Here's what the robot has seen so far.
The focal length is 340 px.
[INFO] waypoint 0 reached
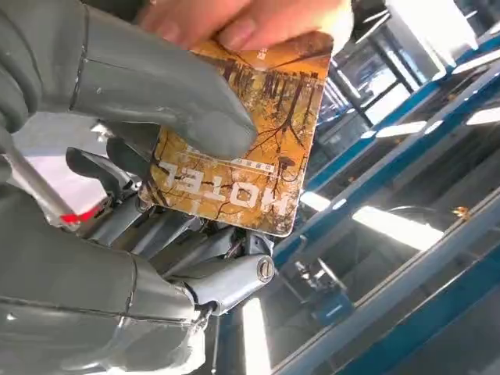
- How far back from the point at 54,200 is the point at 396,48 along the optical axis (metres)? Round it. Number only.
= 3.3
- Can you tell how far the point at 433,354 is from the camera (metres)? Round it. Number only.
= 2.1
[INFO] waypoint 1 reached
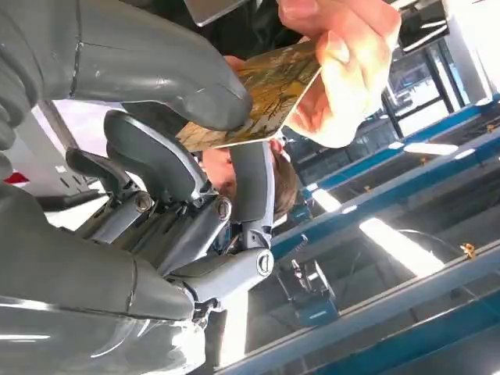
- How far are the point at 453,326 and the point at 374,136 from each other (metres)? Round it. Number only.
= 3.7
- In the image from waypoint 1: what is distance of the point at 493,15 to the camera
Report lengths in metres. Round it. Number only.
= 4.7
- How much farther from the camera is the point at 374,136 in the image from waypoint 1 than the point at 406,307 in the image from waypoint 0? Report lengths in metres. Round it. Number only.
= 2.6
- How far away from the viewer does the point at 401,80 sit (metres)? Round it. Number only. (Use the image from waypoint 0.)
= 5.2
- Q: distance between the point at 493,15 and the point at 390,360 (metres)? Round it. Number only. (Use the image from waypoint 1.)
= 4.9
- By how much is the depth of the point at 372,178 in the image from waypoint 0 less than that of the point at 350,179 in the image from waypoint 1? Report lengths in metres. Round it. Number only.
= 0.7
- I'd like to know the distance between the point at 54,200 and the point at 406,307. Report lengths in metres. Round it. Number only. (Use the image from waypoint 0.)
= 2.6
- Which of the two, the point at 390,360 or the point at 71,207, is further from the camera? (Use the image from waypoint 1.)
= point at 390,360
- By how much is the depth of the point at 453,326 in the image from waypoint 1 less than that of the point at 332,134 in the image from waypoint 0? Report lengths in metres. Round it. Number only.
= 3.3
